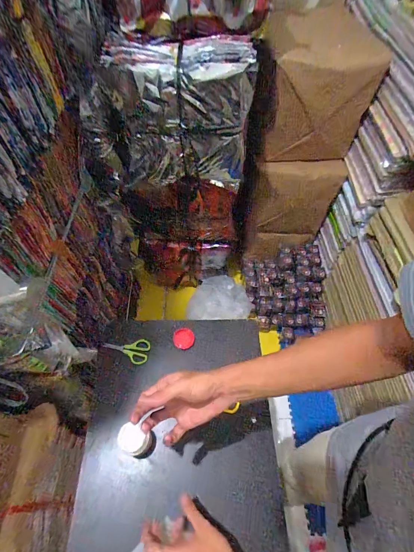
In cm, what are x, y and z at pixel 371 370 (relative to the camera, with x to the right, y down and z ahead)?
(22.7, 13.0, 39.8)

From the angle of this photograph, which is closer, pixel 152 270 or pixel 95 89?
pixel 95 89

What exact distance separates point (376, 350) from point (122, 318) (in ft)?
1.92

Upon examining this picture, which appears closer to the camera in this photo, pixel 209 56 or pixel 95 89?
pixel 209 56

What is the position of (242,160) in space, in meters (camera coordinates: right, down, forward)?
(0.118, -0.385, 0.962)

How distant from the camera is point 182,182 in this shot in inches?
40.00

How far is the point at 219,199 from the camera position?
1.12 m

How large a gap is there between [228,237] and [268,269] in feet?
0.99

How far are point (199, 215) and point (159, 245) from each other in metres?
0.26

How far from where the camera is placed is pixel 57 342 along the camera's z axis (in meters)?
0.67

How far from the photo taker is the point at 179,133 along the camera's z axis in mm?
823

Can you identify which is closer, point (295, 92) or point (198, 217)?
point (295, 92)

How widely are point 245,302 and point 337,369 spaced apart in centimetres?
104.6

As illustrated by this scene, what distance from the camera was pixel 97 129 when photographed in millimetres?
894

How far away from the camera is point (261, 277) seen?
1468mm

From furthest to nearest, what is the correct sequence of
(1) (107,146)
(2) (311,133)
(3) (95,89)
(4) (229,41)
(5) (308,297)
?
(5) (308,297), (2) (311,133), (1) (107,146), (3) (95,89), (4) (229,41)

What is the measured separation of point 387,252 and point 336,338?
2.164ft

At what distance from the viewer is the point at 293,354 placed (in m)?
0.43

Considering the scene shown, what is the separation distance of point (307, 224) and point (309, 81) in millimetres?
606

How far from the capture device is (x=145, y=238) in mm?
1307

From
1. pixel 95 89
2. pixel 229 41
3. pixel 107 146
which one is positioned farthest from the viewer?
pixel 107 146

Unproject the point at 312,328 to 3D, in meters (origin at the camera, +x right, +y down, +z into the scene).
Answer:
(0.524, 0.258, 1.434)

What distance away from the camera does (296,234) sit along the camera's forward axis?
1.41 meters
